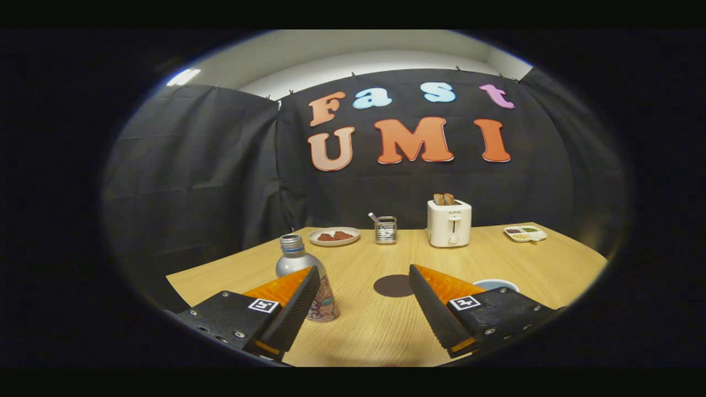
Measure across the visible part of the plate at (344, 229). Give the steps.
Real size ≈ 21.1 cm
Opposite edges: (309, 238), (359, 235)
Size in the image = √((359 - 309)² + (238 - 235)²) = 50 px
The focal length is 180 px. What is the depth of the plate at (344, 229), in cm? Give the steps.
Depth = focal length · real size / size in the image = 180 · 21.1 / 50 = 76.0 cm
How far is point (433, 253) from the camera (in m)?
0.485
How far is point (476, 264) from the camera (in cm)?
34.9
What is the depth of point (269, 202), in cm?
109.7
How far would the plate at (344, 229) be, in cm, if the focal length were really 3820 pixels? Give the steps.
Depth = focal length · real size / size in the image = 3820 · 21.1 / 50 = 1612.0 cm
